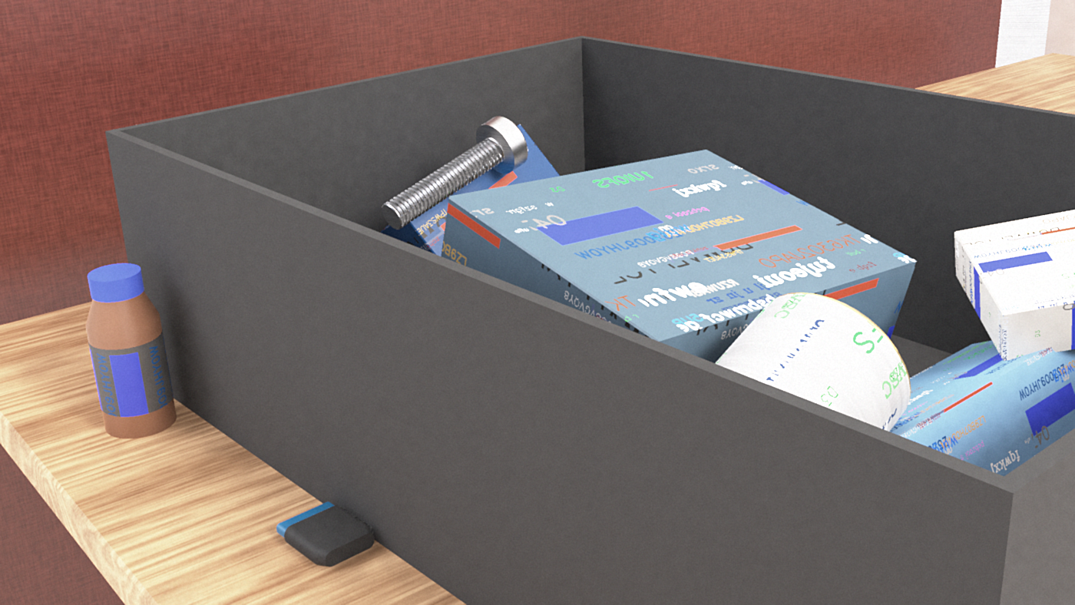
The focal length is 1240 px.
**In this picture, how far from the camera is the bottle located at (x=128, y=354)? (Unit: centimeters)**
72.7 cm

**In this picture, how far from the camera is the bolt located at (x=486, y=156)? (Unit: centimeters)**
83.5 cm

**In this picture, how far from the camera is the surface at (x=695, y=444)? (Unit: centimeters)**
42.6 cm

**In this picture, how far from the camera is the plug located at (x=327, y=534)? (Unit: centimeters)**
62.0 cm

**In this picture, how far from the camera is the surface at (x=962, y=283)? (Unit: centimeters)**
64.7 cm

